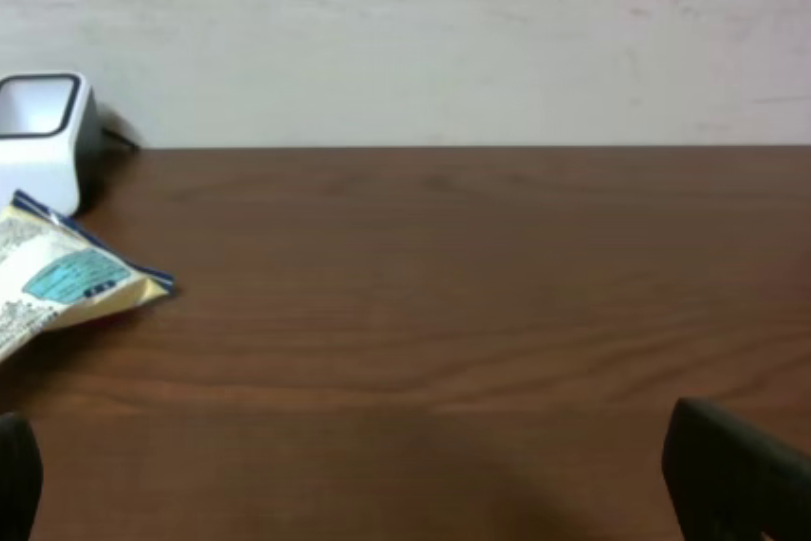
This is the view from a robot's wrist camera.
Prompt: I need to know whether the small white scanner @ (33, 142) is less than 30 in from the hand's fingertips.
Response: yes

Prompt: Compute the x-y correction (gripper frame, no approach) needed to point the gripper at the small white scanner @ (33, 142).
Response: 9.3 in left / 2.1 in down

